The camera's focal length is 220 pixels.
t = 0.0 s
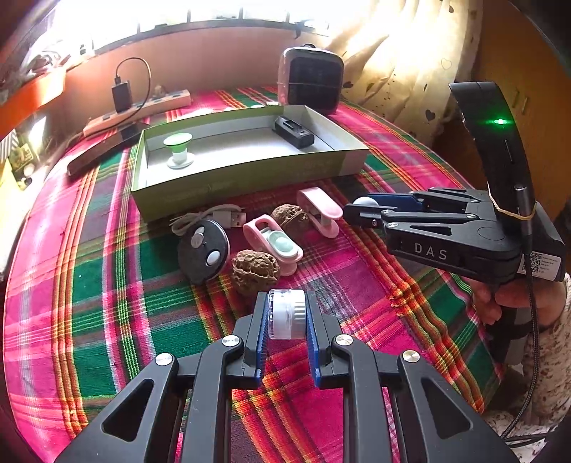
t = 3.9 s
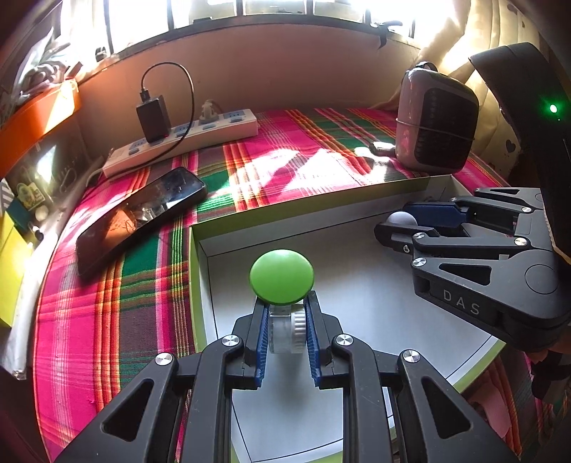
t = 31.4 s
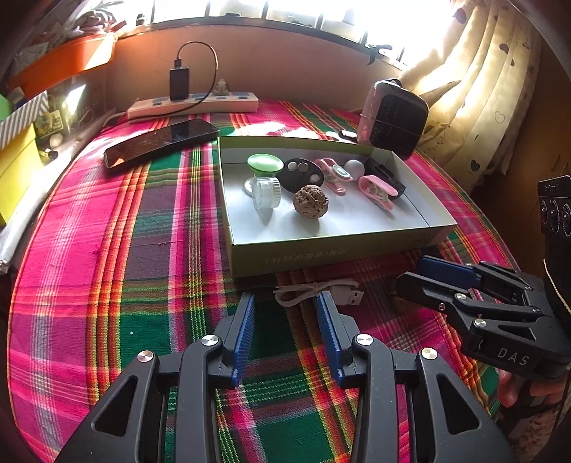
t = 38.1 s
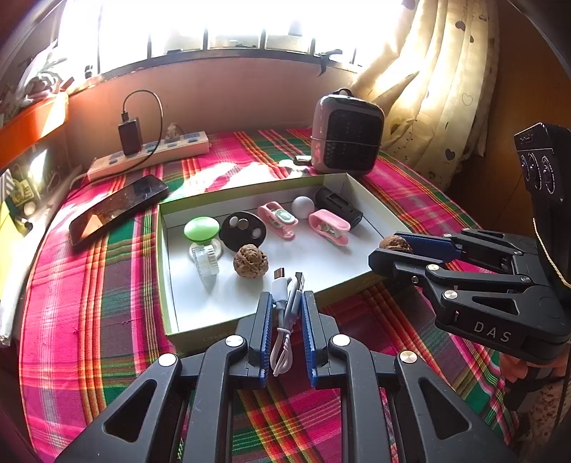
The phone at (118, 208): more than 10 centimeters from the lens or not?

Yes.

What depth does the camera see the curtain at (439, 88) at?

45.7 centimeters.

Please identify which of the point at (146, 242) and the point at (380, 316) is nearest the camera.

The point at (380, 316).

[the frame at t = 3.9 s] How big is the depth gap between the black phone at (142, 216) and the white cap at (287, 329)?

8.2 centimeters.

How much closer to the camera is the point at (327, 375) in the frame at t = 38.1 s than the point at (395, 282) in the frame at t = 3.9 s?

7.4 centimeters.

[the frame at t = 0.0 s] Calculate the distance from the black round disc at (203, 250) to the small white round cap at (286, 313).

7.0 centimeters.

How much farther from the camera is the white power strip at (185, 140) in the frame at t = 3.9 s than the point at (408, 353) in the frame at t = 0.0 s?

20.0 centimeters.

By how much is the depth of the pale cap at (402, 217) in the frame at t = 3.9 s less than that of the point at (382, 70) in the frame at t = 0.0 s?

35.5 centimeters.

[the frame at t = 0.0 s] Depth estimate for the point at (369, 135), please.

34.1 centimeters.

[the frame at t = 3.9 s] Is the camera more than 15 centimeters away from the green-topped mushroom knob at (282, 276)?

No.

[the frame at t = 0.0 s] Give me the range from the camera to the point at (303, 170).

20.3 centimeters.

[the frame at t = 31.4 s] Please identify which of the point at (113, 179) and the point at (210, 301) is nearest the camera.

The point at (210, 301).

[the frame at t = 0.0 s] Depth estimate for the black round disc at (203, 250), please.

13.5 centimeters.

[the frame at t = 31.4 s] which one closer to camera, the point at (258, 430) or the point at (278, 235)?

The point at (258, 430).

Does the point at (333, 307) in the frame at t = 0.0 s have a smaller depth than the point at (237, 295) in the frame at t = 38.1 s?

Yes.

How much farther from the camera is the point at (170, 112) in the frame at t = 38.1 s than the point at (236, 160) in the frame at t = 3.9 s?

16.0 centimeters.

